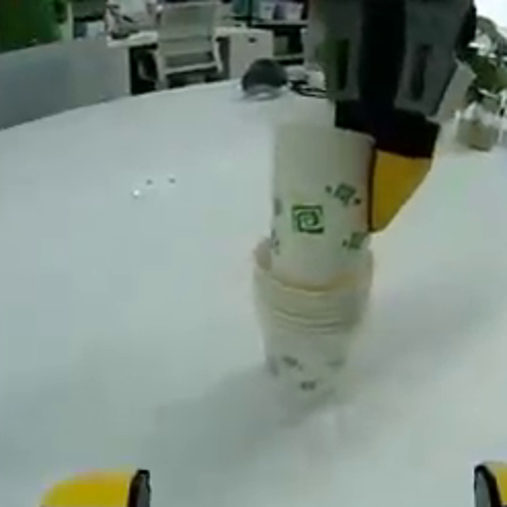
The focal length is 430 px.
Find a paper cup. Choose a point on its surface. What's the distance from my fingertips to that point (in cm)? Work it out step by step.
Where the fingertips would meet: at (304, 436), depth ≈ 12.4 cm
Paper cup: at (321, 163), depth ≈ 21.9 cm
Ahead = object depth - fingertip depth = 21.9 - 12.4 = 9.5 cm
Right of the fingertips ≈ 0.7 cm
Down from the fingertips ≈ -10.5 cm
Total distance = √(ahead² + right² + down²) = √(9.5² + 0.7² + (-10.5)²) = 14.2 cm
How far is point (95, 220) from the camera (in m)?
0.50
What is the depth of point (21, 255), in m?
0.43
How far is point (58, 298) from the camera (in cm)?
37.6
